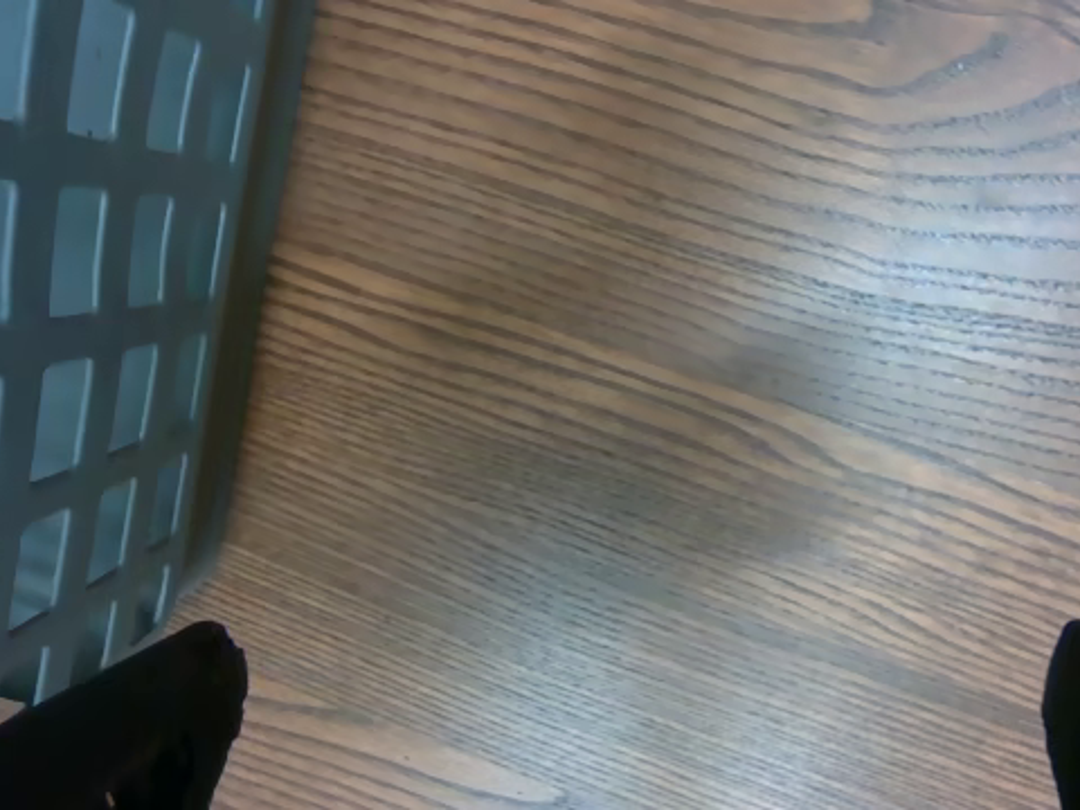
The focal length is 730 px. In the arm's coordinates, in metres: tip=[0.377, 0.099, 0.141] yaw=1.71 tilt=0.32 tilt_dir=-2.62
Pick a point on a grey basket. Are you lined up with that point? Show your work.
Grey basket: pixel (41, 338)
Spot straight below the gripper: (682, 441)
Offset right in the image ≈ -0.121 m
Offset up in the image ≈ 0.037 m
Image right, in the arm's axes = (cos(yaw), sin(yaw)) = (cos(1.71), sin(1.71)) = (-0.139, 0.990)
Image up, in the arm's axes = (-sin(yaw), cos(yaw)) = (-0.990, -0.139)
Move = offset right * image right + offset up * image up = -0.121 * (-0.139, 0.990) + 0.037 * (-0.990, -0.139) = (-0.020, -0.125) m
Target = tip + move = (0.377, 0.099) + (-0.020, -0.125) = (0.357, -0.026) m
Distance to move = sqrt((-0.020)^2 + (-0.125)^2) = 0.127 m
Lined up (within 0.02 m)? 0.127 >= 0.02, so no
